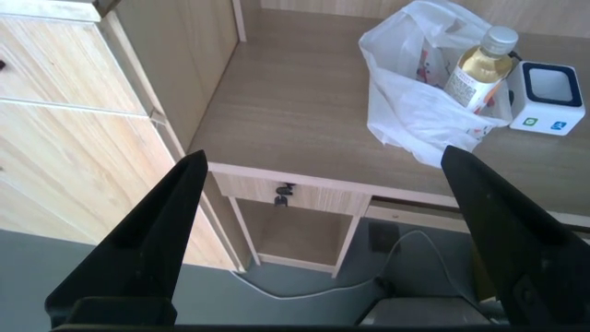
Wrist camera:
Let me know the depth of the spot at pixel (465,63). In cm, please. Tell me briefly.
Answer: The spot at pixel (465,63) sits about 42.9 cm away.
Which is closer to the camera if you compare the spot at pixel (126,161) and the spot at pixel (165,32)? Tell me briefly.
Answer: The spot at pixel (165,32) is closest.
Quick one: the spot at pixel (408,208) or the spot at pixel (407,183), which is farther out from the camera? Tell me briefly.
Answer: That would be the spot at pixel (408,208).
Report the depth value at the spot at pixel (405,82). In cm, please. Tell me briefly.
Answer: About 45.3 cm.
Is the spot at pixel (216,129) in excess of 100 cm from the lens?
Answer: No.
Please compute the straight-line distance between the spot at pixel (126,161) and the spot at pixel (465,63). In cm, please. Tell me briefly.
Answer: roughly 53.4 cm
